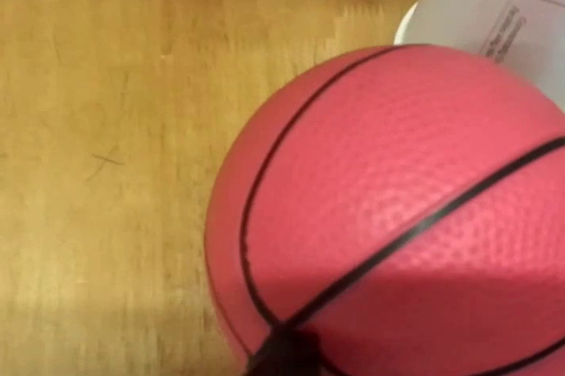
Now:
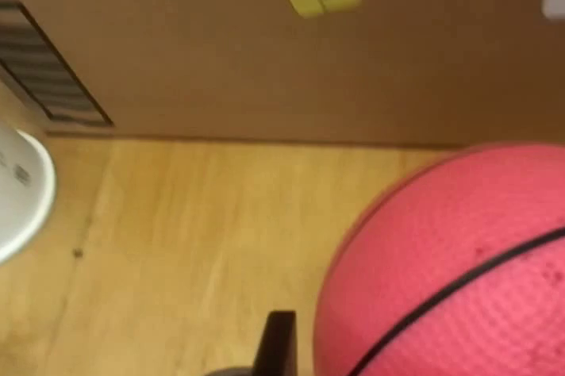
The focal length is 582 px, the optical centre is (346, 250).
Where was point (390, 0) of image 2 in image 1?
out of view
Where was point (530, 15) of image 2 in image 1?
out of view
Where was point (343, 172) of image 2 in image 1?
[101, 1]
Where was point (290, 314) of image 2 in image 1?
on the gripper
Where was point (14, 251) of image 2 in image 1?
out of view
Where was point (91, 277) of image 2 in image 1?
out of view
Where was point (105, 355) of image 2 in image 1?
out of view
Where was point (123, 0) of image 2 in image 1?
out of view
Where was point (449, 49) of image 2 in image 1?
out of view
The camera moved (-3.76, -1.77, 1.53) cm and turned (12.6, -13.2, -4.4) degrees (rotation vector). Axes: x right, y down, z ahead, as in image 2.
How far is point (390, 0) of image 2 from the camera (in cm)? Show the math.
In image 1: out of view, so can't triangulate
Depth ≈ 20.5 cm
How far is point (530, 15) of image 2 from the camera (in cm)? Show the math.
In image 1: out of view, so can't triangulate
Depth ≈ 20.3 cm
